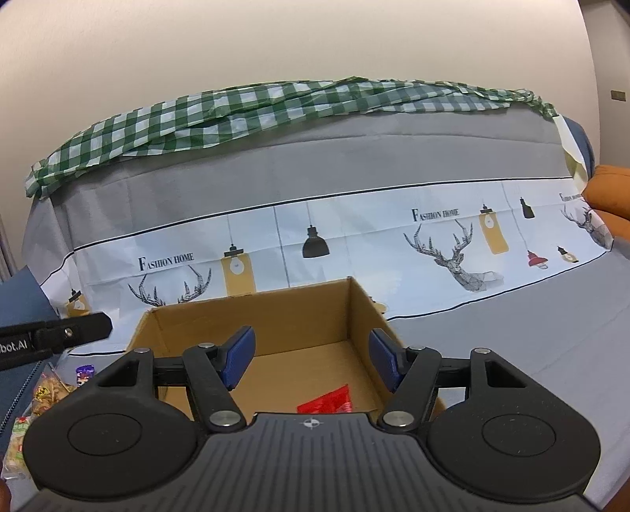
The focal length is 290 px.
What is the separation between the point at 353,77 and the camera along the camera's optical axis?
59.2cm

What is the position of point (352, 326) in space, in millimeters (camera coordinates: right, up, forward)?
(54, -85, 390)

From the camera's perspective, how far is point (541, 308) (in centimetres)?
44.5

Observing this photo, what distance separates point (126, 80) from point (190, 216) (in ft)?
1.55

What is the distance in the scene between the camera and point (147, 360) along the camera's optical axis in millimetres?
79

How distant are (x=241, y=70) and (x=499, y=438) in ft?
2.69

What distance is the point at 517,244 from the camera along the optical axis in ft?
2.04

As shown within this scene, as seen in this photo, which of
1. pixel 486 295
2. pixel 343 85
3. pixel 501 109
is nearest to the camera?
pixel 486 295

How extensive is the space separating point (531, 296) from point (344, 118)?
56.0cm

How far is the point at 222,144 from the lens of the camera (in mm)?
556

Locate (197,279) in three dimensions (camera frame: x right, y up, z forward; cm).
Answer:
(-24.4, -3.2, 58.8)

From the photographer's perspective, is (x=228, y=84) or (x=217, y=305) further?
(x=228, y=84)

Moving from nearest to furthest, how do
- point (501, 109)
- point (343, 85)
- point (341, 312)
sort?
point (341, 312) → point (343, 85) → point (501, 109)

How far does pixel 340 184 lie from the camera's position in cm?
61.5

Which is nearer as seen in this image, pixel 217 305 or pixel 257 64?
pixel 217 305

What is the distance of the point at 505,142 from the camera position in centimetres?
67.0

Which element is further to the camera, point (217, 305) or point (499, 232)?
point (499, 232)

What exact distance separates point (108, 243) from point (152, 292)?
151 millimetres

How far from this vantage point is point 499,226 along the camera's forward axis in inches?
25.15

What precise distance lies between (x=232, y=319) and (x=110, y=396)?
12.62 inches

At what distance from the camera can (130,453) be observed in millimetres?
39

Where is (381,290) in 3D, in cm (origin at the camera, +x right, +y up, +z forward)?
(13.6, -5.1, 57.2)

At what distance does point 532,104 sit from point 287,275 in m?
0.98
